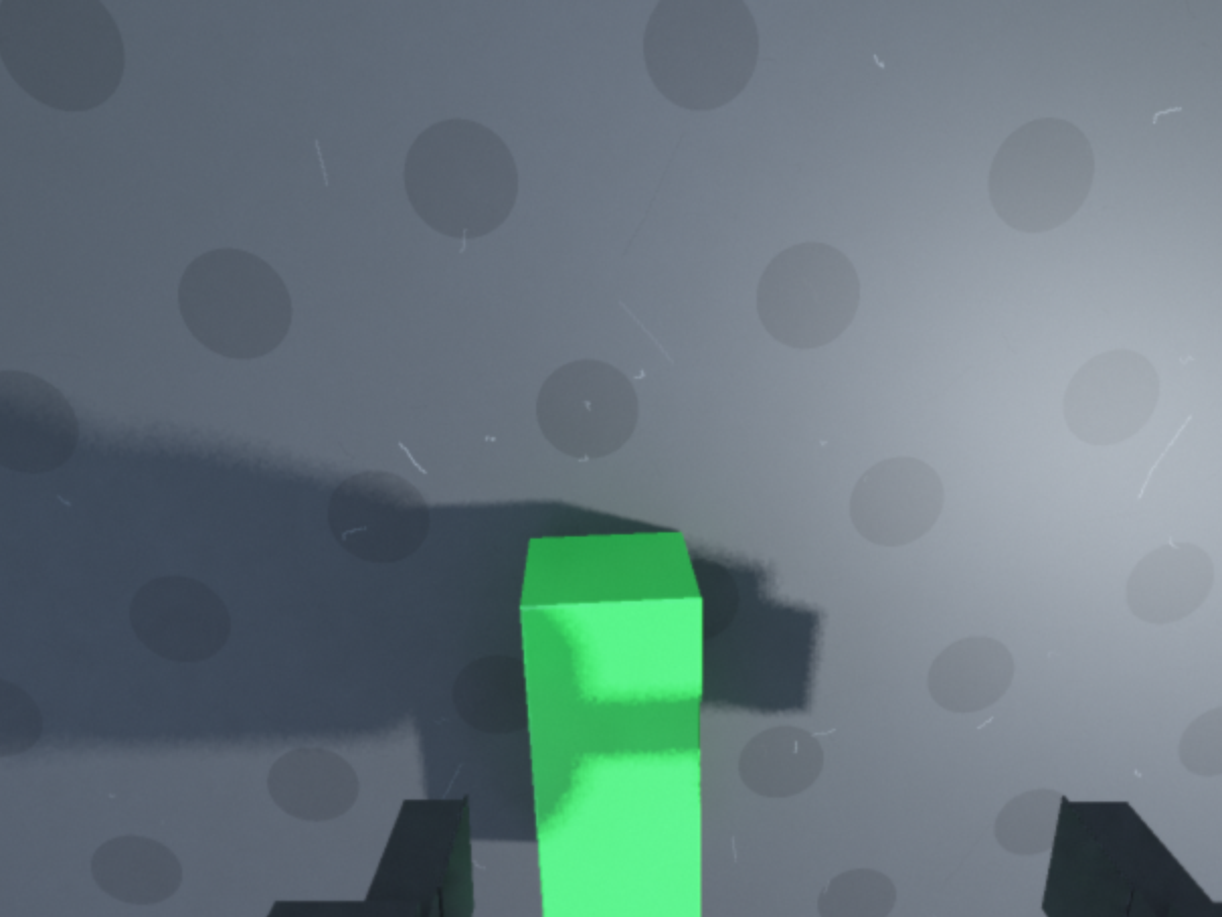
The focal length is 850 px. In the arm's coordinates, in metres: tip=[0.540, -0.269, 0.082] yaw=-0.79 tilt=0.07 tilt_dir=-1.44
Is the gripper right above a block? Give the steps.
Block: at (614, 737)
Spot straight below the gripper: (720, 697)
Offset right in the picture ≈ -0.026 m
Offset up in the picture ≈ 0.013 m (measured parallel to the ground, though from here the point appears below the landing spot)
Picture right, in the arm's axes = (cos(yaw), sin(yaw)) = (cos(-0.79), sin(-0.79)) = (0.704, -0.710)
Picture up, in the arm's axes = (-sin(yaw), cos(yaw)) = (0.710, 0.704)
Move = offset right × picture right + offset up × picture up = -0.026 × (0.704, -0.710) + 0.013 × (0.710, 0.704) = (-0.009, 0.028) m
Target = tip + move = (0.540, -0.269) + (-0.009, 0.028) = (0.531, -0.241) m
Distance to move = √((-0.009)² + 0.028²) = 0.029 m
Lined up (within 0.02 m)? 0.029 ≥ 0.02, so no
